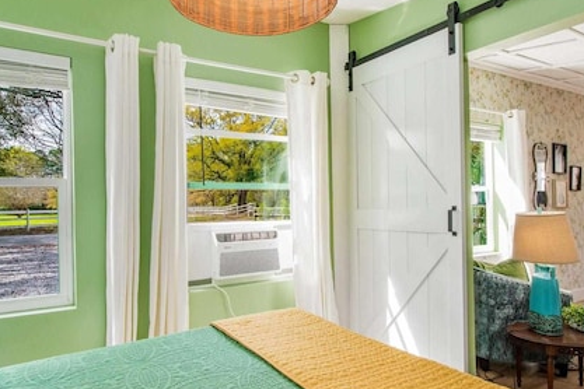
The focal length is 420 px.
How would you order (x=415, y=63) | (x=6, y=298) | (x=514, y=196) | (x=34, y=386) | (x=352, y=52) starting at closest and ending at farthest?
(x=34, y=386), (x=6, y=298), (x=415, y=63), (x=352, y=52), (x=514, y=196)

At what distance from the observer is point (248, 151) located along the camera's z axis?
2995 mm

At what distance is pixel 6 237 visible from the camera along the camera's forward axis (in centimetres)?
228

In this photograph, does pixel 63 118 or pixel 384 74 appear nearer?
pixel 63 118

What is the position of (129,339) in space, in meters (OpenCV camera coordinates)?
(-0.88, 0.78, 2.34)

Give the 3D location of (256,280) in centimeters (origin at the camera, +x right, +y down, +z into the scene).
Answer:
(-24, 59, 295)

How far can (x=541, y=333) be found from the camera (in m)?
2.37

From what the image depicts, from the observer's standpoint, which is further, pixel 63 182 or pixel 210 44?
pixel 210 44

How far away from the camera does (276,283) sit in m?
3.01

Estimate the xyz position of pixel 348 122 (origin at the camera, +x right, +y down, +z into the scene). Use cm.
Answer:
(44, -56, 327)

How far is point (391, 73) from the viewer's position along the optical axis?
2.86m

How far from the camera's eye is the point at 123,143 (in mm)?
2347

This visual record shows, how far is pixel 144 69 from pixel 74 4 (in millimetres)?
478

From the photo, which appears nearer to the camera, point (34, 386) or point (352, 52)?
point (34, 386)

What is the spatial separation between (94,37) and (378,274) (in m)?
2.35

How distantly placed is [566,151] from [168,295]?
4647 millimetres

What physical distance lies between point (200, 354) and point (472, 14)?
226cm

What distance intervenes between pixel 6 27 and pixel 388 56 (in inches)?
87.5

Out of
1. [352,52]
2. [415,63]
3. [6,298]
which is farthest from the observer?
[352,52]

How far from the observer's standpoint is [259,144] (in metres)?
3.05

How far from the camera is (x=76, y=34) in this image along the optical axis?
2366 millimetres

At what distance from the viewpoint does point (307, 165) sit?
298cm

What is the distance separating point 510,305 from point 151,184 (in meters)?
2.42
